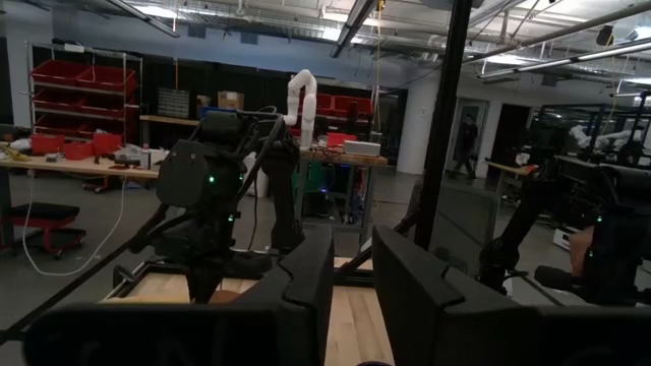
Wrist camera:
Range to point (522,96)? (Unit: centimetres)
Looks like 533.9 centimetres.

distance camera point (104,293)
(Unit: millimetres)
2174 millimetres.

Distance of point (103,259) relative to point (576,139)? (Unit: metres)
The distance is about 6.085 metres.

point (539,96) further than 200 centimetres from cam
Yes

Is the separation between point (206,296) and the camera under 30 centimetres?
No

